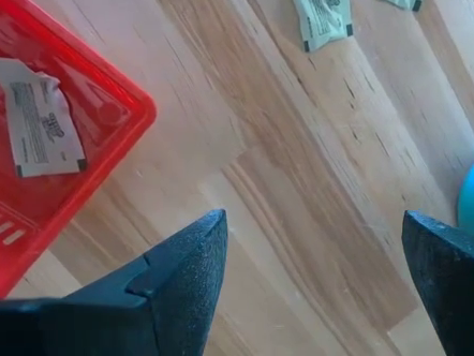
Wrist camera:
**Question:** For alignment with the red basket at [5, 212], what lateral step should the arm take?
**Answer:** 16.4 centimetres left

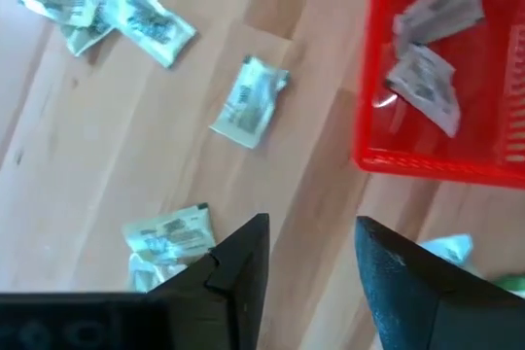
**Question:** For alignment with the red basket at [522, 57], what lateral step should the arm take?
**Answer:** 14.0 centimetres right

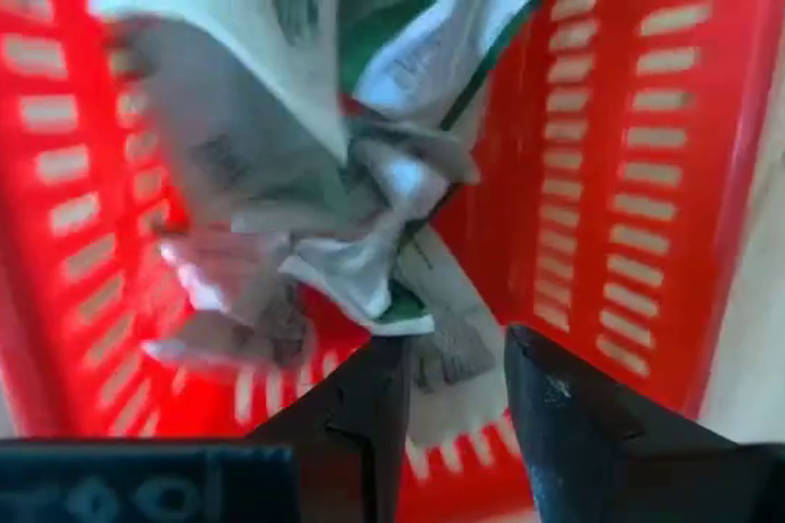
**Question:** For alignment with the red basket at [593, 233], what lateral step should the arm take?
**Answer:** 3.2 centimetres right

